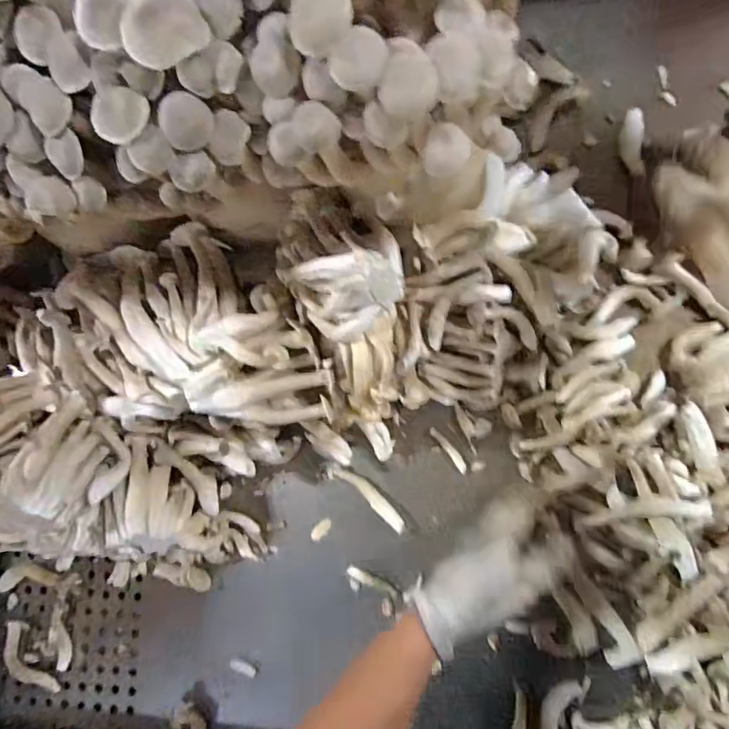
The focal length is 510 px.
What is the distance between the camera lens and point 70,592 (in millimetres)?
582

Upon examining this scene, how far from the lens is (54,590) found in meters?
0.60

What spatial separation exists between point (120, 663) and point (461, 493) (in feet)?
1.43

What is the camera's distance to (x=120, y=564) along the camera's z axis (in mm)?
570

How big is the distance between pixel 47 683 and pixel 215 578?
0.25 meters

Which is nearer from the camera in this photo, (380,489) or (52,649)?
(380,489)

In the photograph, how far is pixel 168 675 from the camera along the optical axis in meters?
0.55

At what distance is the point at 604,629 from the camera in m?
0.42

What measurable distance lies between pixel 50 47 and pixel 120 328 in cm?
21.0

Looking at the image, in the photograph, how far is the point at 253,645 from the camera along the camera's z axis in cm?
52.3

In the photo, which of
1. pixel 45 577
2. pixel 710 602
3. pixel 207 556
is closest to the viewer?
pixel 710 602

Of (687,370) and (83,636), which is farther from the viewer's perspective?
(83,636)

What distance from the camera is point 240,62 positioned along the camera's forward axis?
29.9 cm

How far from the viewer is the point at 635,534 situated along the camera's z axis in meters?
0.43

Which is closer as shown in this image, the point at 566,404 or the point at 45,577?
the point at 566,404

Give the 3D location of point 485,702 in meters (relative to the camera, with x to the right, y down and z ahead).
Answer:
(0.120, 0.335, 0.455)

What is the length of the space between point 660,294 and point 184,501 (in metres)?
0.52

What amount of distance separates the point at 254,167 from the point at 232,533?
1.209 feet

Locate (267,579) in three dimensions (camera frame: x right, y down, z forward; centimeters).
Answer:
(-10.2, 23.2, 52.9)

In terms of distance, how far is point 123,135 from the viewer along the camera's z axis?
31.4 centimetres

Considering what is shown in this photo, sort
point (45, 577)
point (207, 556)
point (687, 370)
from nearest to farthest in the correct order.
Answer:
point (687, 370) → point (207, 556) → point (45, 577)

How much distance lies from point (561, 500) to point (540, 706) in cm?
19.9

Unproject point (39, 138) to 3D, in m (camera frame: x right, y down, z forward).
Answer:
(-0.189, -0.129, 0.336)
